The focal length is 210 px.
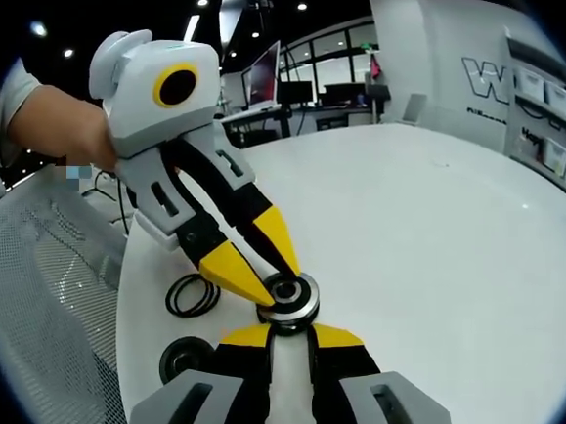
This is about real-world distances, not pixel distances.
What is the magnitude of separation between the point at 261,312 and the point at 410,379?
102mm

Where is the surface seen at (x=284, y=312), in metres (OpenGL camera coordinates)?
(0.001, -0.059, -0.112)

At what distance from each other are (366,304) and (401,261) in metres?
0.056

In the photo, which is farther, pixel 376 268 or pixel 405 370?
pixel 376 268

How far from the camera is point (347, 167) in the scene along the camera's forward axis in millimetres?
361

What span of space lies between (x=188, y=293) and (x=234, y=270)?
0.084 m

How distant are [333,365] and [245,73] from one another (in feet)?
18.165

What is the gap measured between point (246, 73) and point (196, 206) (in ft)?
17.868

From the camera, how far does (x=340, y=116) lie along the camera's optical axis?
1986 mm

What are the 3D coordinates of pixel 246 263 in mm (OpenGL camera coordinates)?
(-20, -28, -111)

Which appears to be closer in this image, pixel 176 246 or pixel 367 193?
pixel 176 246

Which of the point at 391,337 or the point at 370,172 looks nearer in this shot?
the point at 391,337

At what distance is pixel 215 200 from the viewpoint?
5.75 inches

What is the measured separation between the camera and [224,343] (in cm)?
7.8

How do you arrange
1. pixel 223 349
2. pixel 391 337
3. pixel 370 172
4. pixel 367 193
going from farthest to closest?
pixel 370 172, pixel 367 193, pixel 391 337, pixel 223 349

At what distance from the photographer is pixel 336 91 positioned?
97.05 inches

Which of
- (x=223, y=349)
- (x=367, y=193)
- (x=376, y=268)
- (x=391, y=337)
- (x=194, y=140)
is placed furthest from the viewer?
(x=367, y=193)

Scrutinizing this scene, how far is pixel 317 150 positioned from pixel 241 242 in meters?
0.348

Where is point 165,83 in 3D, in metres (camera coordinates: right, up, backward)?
(-0.063, 0.069, -0.081)

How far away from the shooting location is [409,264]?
149mm

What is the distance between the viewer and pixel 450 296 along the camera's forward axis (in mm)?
110

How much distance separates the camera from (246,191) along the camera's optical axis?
5.25 inches

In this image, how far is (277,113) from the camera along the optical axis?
2.183 ft
